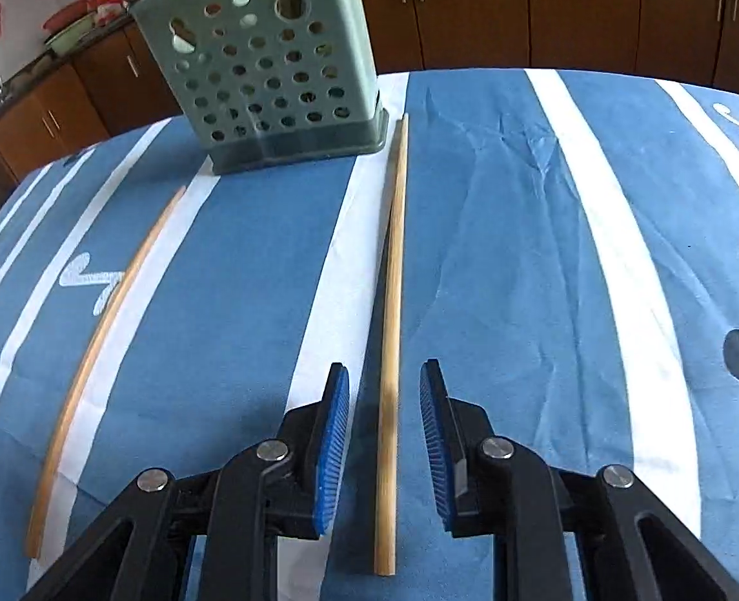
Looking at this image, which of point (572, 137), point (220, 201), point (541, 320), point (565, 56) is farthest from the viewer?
point (565, 56)

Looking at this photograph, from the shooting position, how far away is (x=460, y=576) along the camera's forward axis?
103 mm

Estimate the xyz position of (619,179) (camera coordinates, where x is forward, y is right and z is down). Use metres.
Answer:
(0.189, 0.144, -0.068)

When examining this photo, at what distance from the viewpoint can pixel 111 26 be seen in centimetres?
108.3

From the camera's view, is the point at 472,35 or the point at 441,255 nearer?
the point at 441,255

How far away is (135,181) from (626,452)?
0.390m

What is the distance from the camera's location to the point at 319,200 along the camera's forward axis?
22.5 centimetres

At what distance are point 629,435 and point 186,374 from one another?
187 mm

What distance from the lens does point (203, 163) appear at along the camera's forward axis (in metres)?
0.288

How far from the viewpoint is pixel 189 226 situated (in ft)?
0.784

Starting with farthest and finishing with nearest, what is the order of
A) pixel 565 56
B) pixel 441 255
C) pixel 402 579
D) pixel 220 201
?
pixel 565 56, pixel 220 201, pixel 441 255, pixel 402 579

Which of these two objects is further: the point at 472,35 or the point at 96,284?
the point at 472,35

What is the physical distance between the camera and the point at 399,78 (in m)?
0.306

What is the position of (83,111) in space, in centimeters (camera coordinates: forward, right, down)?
(135.3, -135.8, -84.8)

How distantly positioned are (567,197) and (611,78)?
0.618 ft

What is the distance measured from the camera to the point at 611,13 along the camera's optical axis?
2.879 feet

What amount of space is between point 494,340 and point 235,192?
19.3 centimetres

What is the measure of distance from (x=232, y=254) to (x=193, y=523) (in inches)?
6.54

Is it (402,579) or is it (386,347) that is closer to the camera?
(402,579)

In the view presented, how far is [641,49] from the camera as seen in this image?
0.945 meters

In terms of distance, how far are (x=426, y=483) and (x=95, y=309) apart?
22.0cm

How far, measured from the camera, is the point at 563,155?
20.9 cm

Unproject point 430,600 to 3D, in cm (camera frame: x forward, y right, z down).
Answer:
(10.0, 1.8, 9.7)
